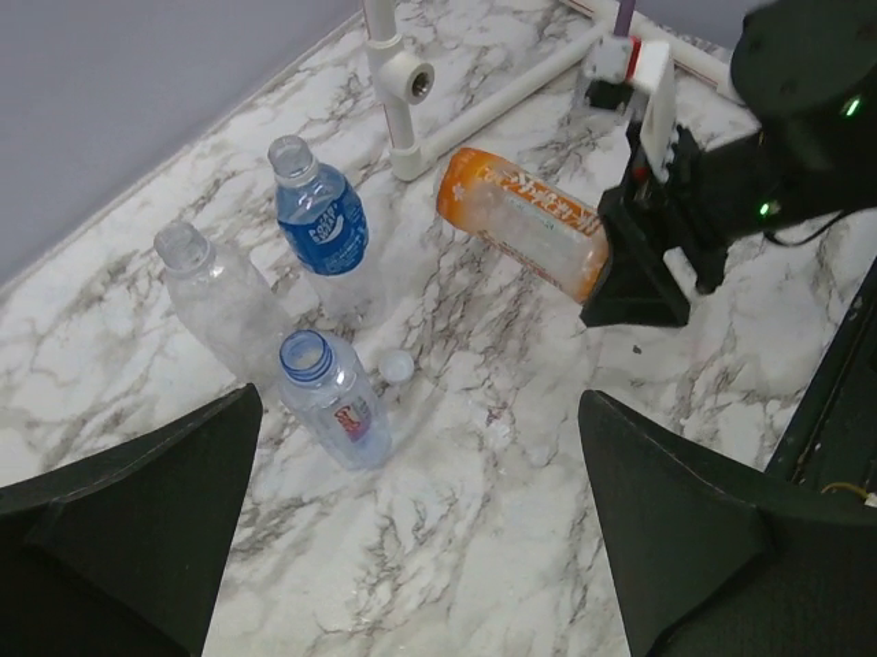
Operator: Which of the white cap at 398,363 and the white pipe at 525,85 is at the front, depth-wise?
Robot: white cap
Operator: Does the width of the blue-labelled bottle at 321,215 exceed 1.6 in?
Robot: Yes
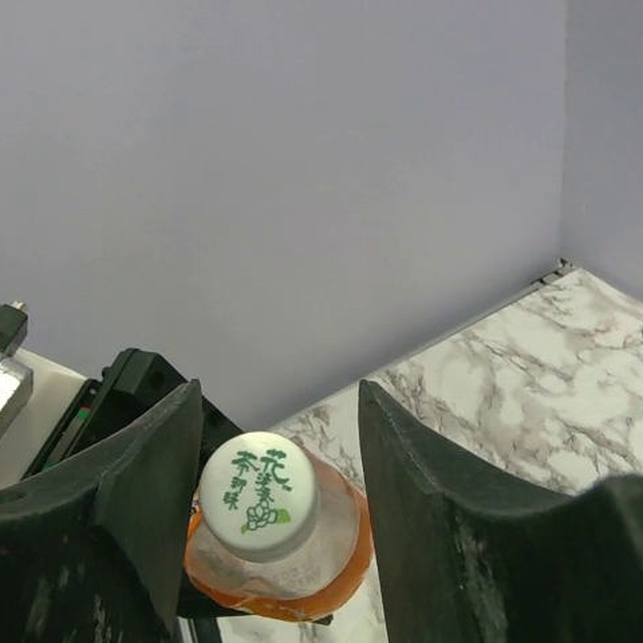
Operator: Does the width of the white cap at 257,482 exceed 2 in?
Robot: No
